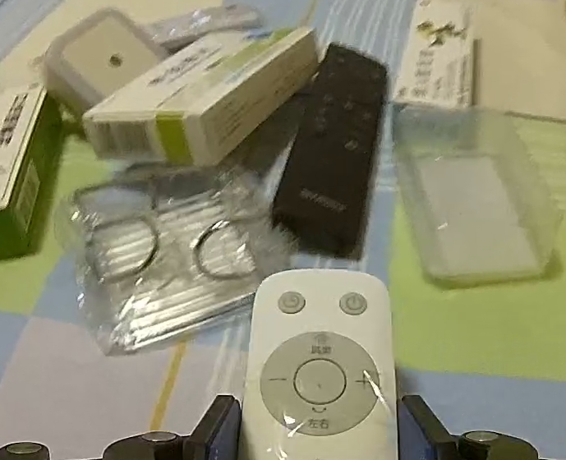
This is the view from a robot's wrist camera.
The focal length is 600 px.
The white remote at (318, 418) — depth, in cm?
Depth: 13.6 cm.
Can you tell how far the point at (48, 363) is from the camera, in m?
It's 0.225 m away.
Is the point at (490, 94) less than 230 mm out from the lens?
No.
